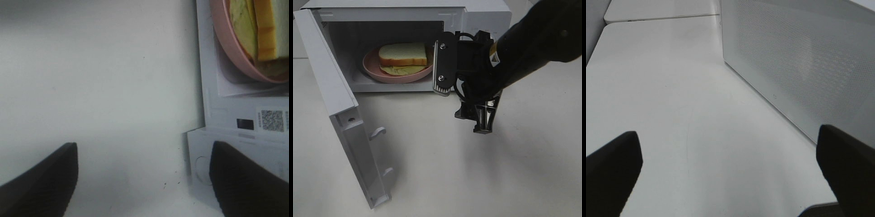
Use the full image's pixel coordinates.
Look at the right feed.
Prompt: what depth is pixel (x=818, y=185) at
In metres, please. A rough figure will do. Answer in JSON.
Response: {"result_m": 0.36}

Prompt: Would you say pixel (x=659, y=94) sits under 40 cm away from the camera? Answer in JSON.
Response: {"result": false}

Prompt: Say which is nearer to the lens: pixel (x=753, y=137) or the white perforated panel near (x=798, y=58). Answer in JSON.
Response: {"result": "white perforated panel near (x=798, y=58)"}

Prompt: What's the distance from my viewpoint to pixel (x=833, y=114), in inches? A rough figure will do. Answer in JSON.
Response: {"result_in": 13}

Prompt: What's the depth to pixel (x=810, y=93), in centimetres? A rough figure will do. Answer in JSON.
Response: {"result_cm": 35}

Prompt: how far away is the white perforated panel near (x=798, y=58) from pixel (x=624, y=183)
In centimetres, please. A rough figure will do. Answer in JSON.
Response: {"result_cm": 29}

